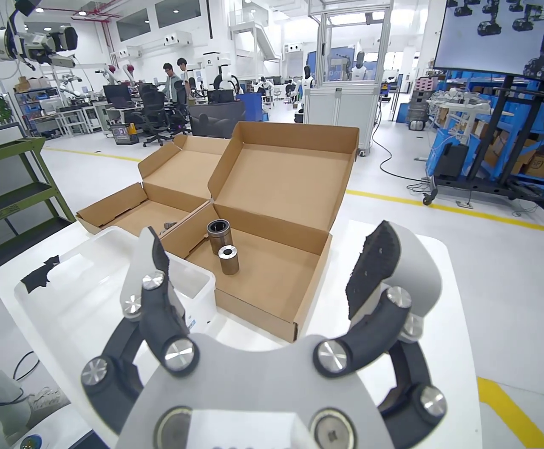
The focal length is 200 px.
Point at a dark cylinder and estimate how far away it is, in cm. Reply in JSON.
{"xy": [219, 228], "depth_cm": 46.8}
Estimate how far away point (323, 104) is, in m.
2.576
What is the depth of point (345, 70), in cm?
245.2
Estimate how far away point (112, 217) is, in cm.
60.6
